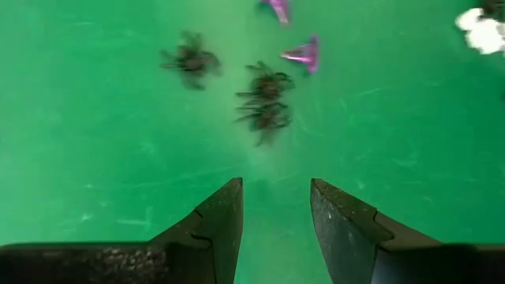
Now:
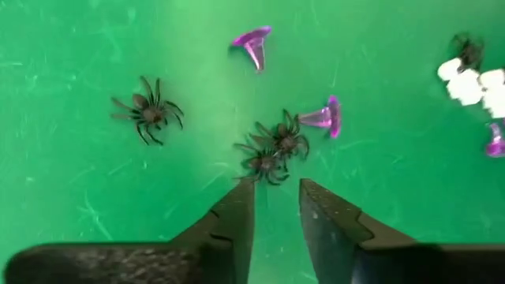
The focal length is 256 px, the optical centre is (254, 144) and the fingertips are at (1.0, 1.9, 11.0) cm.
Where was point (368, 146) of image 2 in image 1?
[386, 93]
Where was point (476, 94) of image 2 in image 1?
[496, 42]
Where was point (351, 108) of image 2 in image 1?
[366, 58]
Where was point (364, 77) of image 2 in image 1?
[380, 29]
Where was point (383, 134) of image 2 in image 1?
[400, 83]
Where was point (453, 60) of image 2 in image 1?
[473, 9]
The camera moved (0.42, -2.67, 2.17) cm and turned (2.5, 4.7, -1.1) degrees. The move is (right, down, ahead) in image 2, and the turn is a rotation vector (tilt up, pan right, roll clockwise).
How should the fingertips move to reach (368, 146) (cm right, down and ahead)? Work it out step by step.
In image 1: (386, 93)
Lens distortion: small
Without the rotation = (386, 93) rotated by (-2.5, -4.7, 1.1) degrees = (360, 108)
Parallax in y = 108 - 146 = -38 px
Pixels from centre = 108 - 144 = -36 px
Depth = (focal length · move down - pixels from centre · move ahead) / parallax = (256 · (-2.67) - (-36) · 2.17) / (-38) = (-683.52 - (-78.12)) / (-38) = -605.4 / (-38) = 15.9 cm
Right of the camera = (x - centre x) · depth / focal length = (368 - 254) · 15.9 / 256 = 7.1 cm
Down from the camera = (y - centre y) · depth / focal length = (146 - 144) · 15.9 / 256 = 0.1 cm
From the fingertips = (right, down, depth) - fingertips = (7.1, 0.1, 15.9) - (1.0, 1.9, 11.0) = (6.1, -1.8, 4.9) cm
Would the fingertips close on that exact spot? no
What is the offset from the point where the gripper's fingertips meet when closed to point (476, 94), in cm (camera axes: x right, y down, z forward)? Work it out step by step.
In image 1: (496, 42)
Lens distortion: small
Without the rotation = (496, 42) rotated by (-2.5, -4.7, 1.1) degrees = (457, 65)
Parallax in y = 65 - 94 = -29 px
Pixels from centre = 65 - 144 = -79 px
Depth = (focal length · move down - pixels from centre · move ahead) / parallax = (256 · (-2.67) - (-79) · 2.17) / (-29) = (-683.52 - (-171.43)) / (-29) = -512.09 / (-29) = 17.7 cm
Right of the camera ≈ 15.6 cm
Down from the camera ≈ -3.5 cm
From the fingertips = (right, down, depth) - fingertips = (15.6, -3.5, 17.7) - (1.0, 1.9, 11.0) = (14.6, -5.4, 6.7) cm
Would the fingertips close on that exact spot? no
